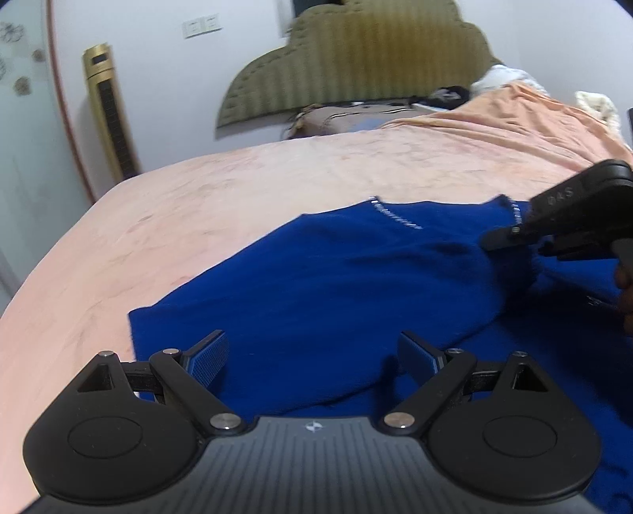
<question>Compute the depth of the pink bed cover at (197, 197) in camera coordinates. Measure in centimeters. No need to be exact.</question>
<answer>44 centimeters</answer>
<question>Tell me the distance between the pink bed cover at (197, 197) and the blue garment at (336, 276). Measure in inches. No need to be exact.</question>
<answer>12 inches</answer>
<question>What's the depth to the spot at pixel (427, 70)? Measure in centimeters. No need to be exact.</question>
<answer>135 centimeters</answer>
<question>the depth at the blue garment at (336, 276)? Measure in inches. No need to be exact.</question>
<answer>9 inches</answer>
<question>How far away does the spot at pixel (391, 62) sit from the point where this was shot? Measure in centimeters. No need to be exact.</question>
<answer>128 centimeters</answer>
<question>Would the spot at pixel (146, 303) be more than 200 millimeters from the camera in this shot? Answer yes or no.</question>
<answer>yes</answer>
